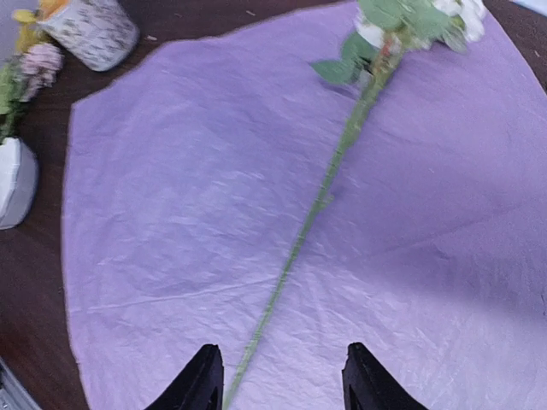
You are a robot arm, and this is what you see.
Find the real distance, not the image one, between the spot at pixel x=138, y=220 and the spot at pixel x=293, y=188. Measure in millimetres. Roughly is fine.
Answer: 147
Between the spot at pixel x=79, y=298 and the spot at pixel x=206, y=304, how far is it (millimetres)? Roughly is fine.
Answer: 155
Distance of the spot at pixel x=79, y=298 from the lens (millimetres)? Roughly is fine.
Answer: 245
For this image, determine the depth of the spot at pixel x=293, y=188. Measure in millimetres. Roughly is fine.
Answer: 224
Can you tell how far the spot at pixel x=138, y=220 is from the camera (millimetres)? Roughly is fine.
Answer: 248
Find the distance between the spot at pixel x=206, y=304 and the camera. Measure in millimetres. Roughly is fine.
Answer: 217
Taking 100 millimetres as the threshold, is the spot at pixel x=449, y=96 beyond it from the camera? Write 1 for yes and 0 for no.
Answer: 1
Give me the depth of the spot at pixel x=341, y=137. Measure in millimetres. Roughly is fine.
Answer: 224
